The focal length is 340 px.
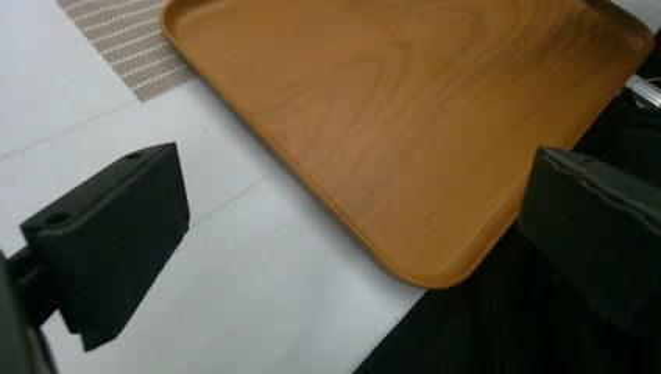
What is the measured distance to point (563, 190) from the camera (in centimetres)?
7.1

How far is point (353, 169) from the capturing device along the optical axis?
207 millimetres

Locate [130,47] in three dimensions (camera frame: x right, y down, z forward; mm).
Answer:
(-135, -94, 226)

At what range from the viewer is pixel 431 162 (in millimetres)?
218

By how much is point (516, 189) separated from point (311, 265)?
144 mm

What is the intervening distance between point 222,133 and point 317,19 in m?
0.13

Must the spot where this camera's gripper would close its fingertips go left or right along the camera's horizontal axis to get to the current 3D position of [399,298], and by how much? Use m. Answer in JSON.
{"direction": "right", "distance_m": 0.032}

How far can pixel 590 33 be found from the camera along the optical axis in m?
0.32

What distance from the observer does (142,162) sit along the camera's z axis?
74mm

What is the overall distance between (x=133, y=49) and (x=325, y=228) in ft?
0.58

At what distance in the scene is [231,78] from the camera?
22.4cm

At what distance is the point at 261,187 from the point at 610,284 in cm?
16.2

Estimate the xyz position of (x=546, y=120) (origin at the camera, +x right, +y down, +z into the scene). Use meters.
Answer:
(0.164, -0.051, 0.256)

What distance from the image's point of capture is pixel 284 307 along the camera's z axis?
0.17 metres

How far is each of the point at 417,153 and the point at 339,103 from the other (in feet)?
0.20

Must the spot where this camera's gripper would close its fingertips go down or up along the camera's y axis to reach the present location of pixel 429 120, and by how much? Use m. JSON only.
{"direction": "up", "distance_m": 0.042}

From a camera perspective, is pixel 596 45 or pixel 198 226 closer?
pixel 198 226

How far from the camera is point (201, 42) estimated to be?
0.768ft

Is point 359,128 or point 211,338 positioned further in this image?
point 359,128

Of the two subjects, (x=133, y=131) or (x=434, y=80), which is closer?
(x=133, y=131)

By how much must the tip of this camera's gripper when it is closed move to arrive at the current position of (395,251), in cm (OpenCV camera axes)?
(3.1, 4.0, 7.8)

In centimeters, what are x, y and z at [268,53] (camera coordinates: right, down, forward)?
(-4.4, -9.5, 23.9)

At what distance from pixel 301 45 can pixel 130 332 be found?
207mm

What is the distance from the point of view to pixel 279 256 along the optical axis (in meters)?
0.18

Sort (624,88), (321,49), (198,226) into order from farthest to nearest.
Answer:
(624,88) > (321,49) > (198,226)

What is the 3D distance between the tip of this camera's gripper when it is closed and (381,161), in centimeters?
10.9

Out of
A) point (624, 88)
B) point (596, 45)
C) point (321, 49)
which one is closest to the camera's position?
point (321, 49)
